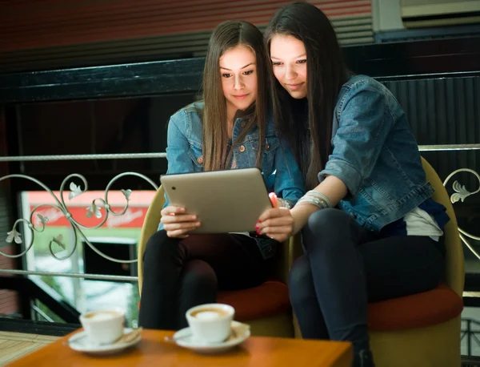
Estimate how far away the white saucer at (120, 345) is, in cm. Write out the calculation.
Edge pixels: (67, 343), (141, 338)
Physical size: about 12.8 cm
Size in pixels = sqrt((141 - 67)^2 + (343 - 338)^2) = 74 px
Focal length: about 630 px
Depth = focal length * physical size / size in pixels = 630 * 12.8 / 74 = 109.0 cm
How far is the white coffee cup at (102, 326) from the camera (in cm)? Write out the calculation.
Edge pixels: (79, 319), (125, 319)
Physical size: about 7.9 cm
Size in pixels = 125 - 79 = 46 px
Depth = focal length * physical size / size in pixels = 630 * 7.9 / 46 = 108.2 cm
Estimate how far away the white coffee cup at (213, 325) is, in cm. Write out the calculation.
Edge pixels: (185, 317), (233, 317)
Physical size: about 8.1 cm
Size in pixels = 233 - 185 = 48 px
Depth = focal length * physical size / size in pixels = 630 * 8.1 / 48 = 106.3 cm
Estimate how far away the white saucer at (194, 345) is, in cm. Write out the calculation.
Edge pixels: (175, 343), (250, 332)
Physical size: about 13.2 cm
Size in pixels = sqrt((250 - 175)^2 + (343 - 332)^2) = 76 px
Depth = focal length * physical size / size in pixels = 630 * 13.2 / 76 = 109.4 cm
